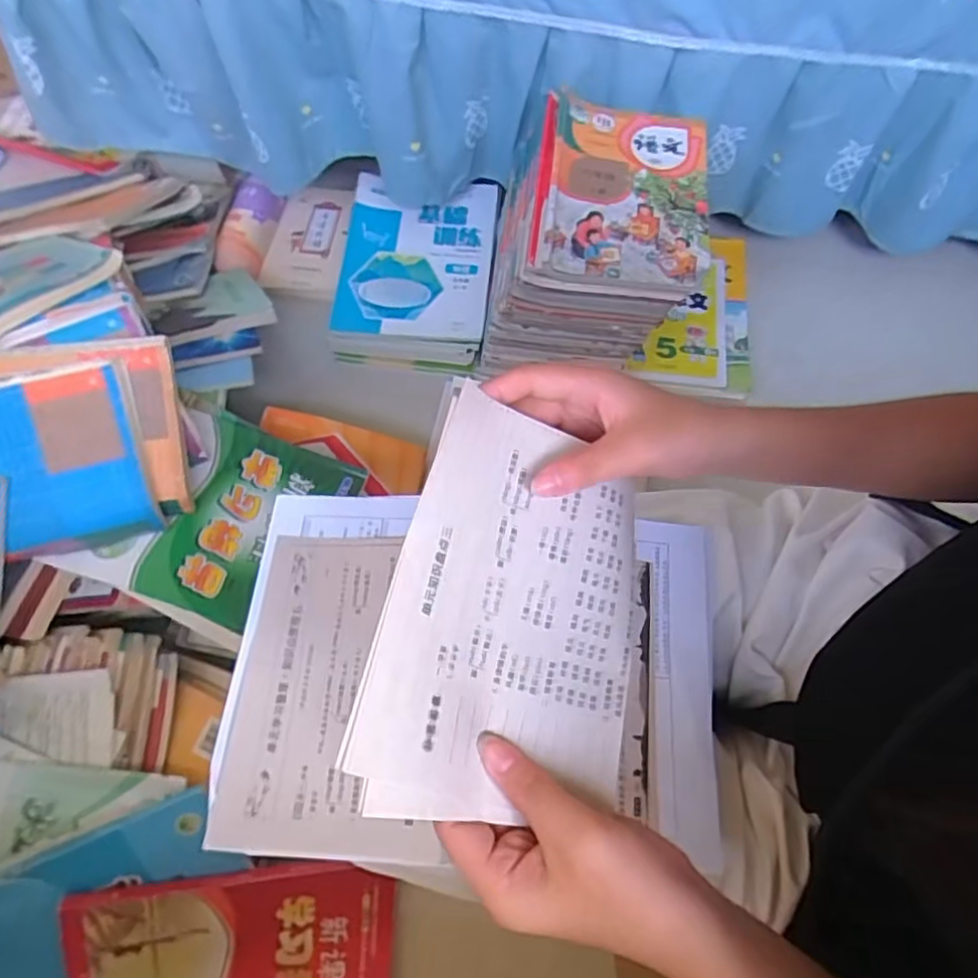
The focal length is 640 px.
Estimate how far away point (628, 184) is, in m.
0.741
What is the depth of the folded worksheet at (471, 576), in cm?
30.1
